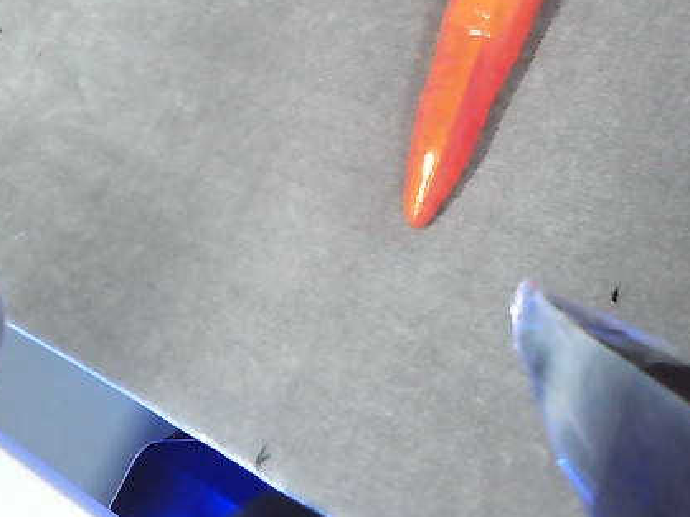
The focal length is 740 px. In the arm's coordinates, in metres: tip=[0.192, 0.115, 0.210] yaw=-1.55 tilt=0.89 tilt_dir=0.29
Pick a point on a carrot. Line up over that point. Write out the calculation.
Carrot: at (476, 70)
Spot straight below the gripper: (417, 440)
Error right in the picture ≈ 0.043 m
Error up in the picture ≈ 0.147 m
Picture right, in the arm's axes = (cos(yaw), sin(yaw)) = (cos(-1.55), sin(-1.55)) = (0.021, -1.000)
Picture up, in the arm's axes = (-sin(yaw), cos(yaw)) = (1.000, 0.021)
Move = error right · picture right + error up · picture up = 0.043 · (0.021, -1.000) + 0.147 · (1.000, 0.021) = (0.148, -0.040) m
New position = tip + move = (0.192, 0.115) + (0.148, -0.040) = (0.340, 0.075) m
Length of the move = √(0.148² + (-0.040)²) = 0.153 m
Lined up before the move (within 0.02 m)? 0.153 ≥ 0.02, so no
